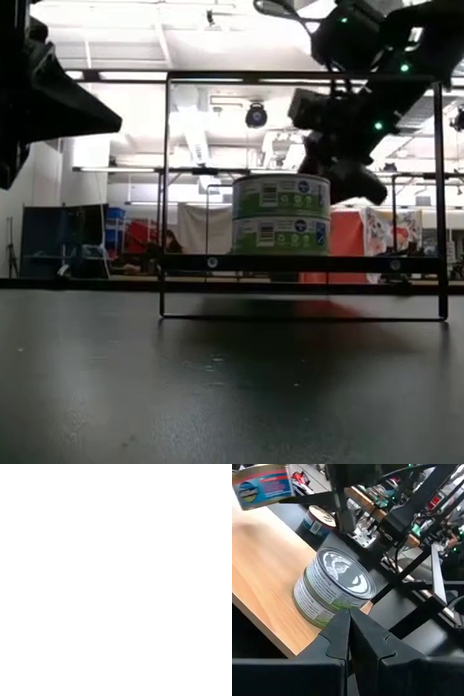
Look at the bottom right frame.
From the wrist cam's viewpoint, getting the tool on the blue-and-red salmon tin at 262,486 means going up.
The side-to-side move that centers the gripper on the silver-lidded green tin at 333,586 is 0.008 m to the left.
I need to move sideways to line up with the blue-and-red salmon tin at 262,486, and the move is 0.100 m to the left.
